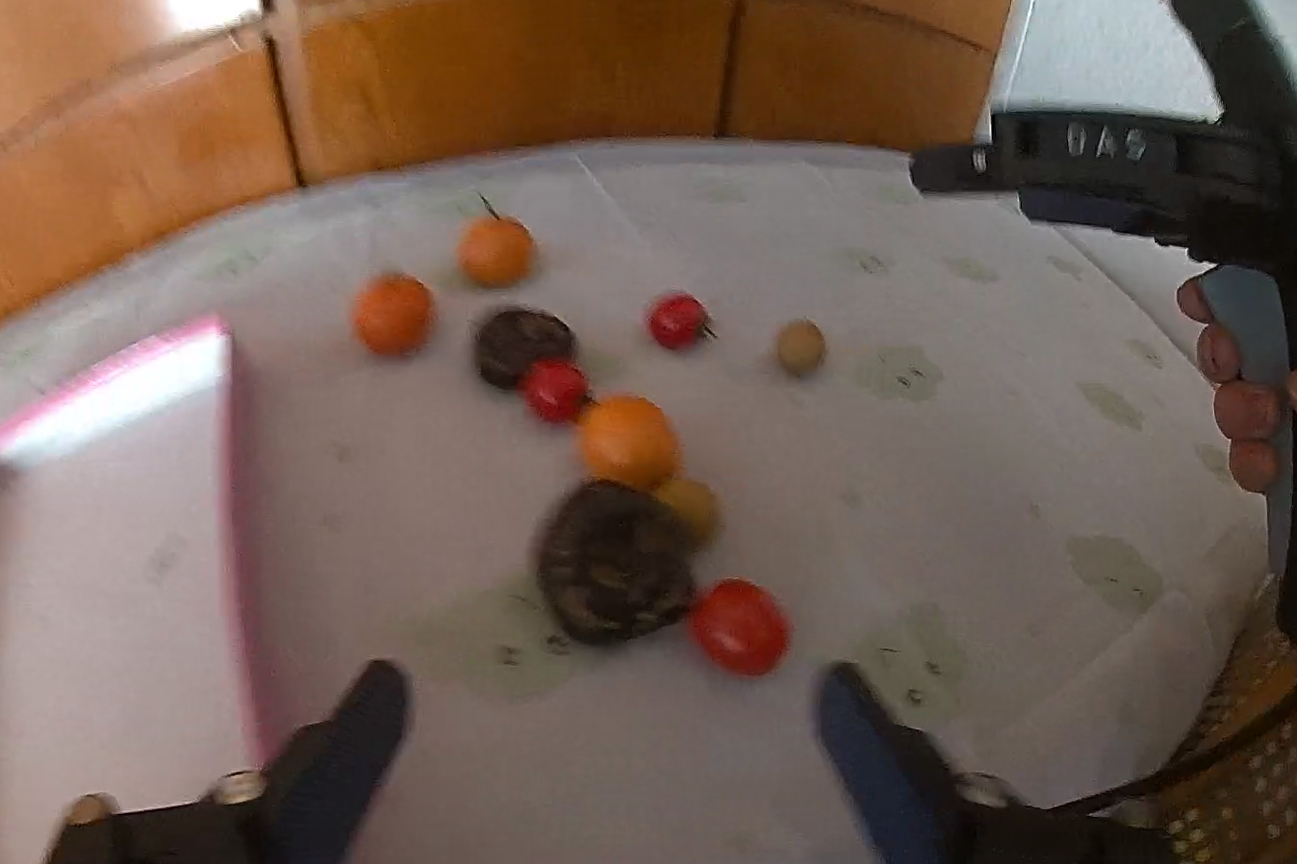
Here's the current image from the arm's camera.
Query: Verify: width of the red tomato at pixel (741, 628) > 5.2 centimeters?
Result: No
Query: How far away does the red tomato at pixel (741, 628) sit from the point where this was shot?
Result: I'd say 16.5 centimeters.
